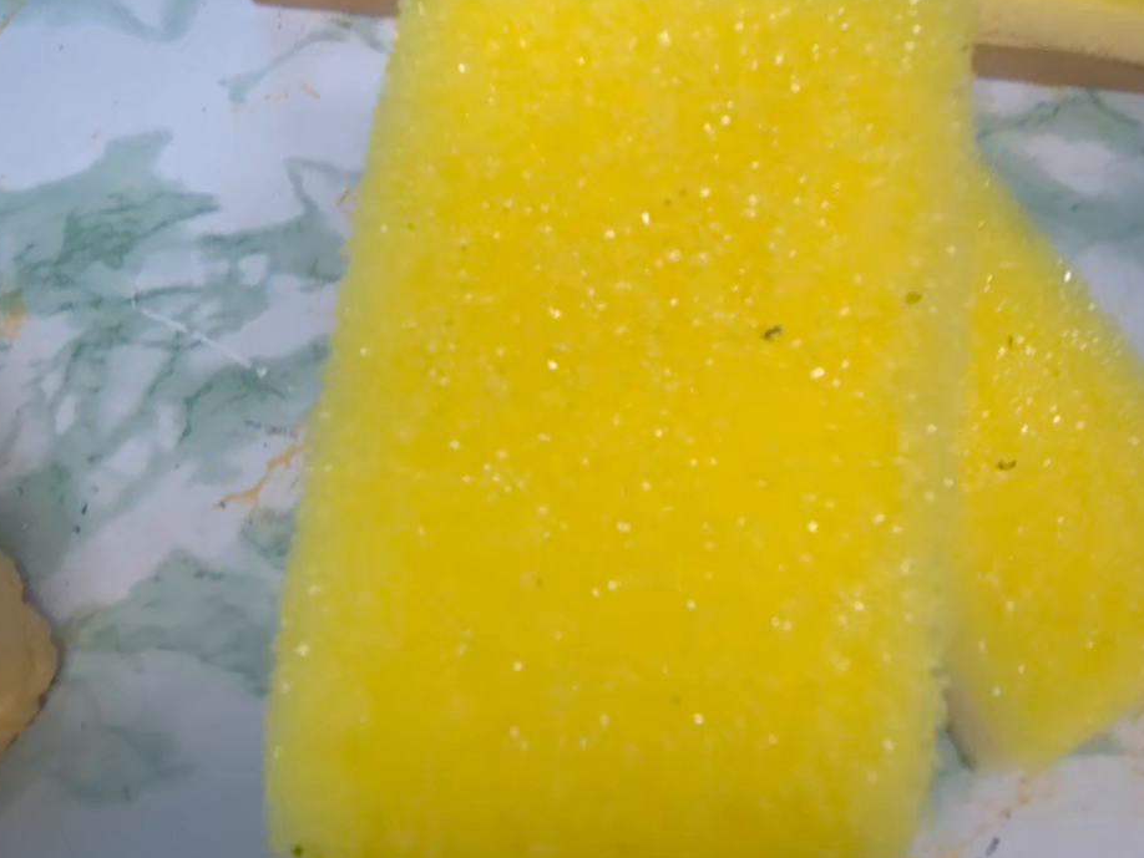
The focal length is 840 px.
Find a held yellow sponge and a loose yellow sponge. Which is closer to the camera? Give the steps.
Held yellow sponge: at (618, 491), depth: about 8.6 cm
Loose yellow sponge: at (1104, 569), depth: about 15.9 cm
Compare the depths: 8.6 < 15.9
Answer: held yellow sponge
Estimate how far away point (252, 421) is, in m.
0.191
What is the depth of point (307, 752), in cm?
8.1
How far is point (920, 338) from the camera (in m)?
0.091
